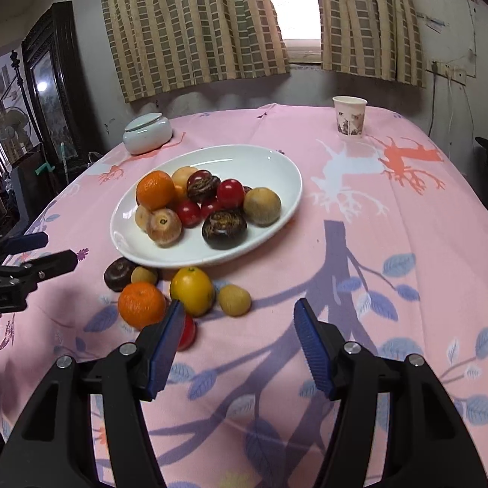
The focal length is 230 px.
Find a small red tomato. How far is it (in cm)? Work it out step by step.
Pixel: (188, 210)
Opposite edges: (183, 201), (196, 225)
Size in the image = √((196 - 183)² + (225 - 201)²) = 27 px
True size ≈ 3.3 cm
Distance = focal length · true size / size in the image = 230 · 3.3 / 27 = 28.1 cm
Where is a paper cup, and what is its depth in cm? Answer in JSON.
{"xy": [351, 109], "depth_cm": 35.2}
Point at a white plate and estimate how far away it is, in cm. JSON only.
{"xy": [257, 166], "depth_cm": 33.3}
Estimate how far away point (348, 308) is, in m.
0.177
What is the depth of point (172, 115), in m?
1.138
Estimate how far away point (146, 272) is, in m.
0.219
